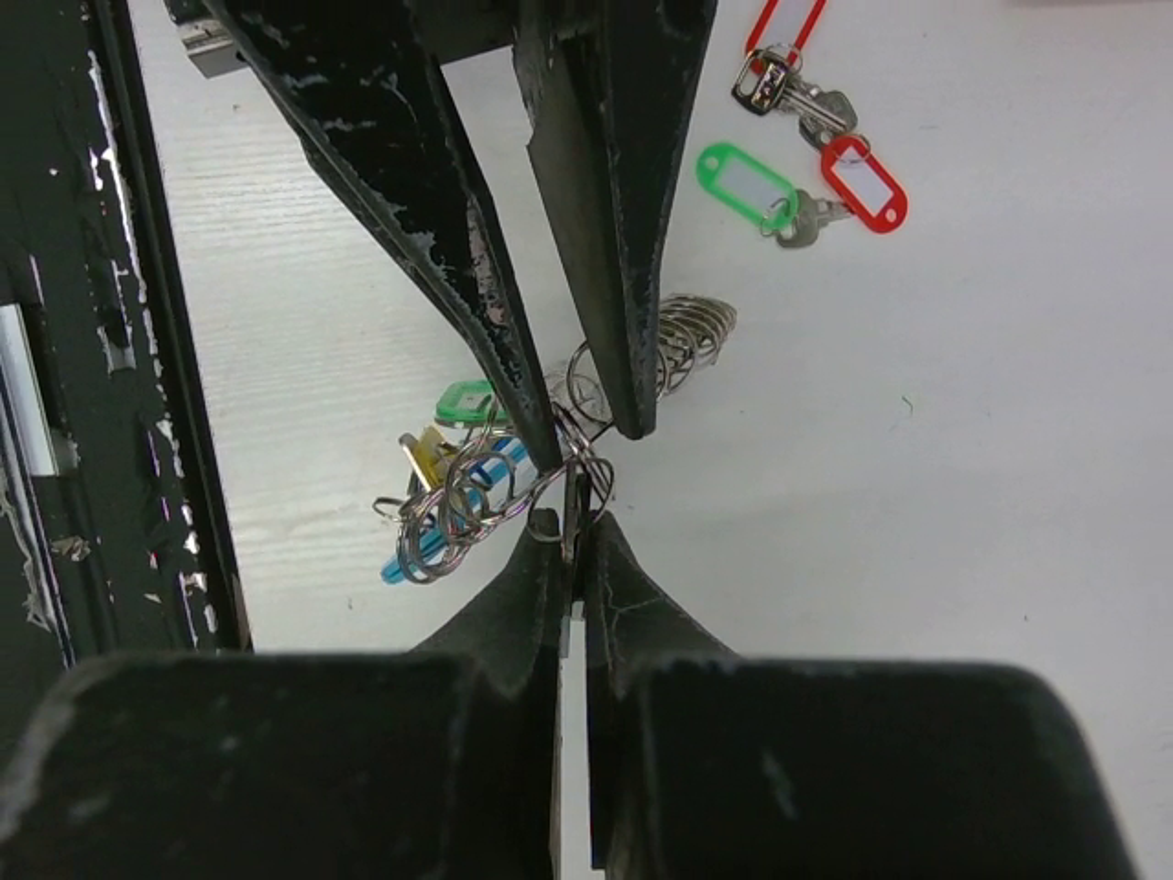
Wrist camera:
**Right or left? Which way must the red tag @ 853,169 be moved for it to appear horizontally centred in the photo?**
left

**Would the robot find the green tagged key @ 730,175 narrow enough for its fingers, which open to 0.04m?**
yes

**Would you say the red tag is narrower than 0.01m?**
no

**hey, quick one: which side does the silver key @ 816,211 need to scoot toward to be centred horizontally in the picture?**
left

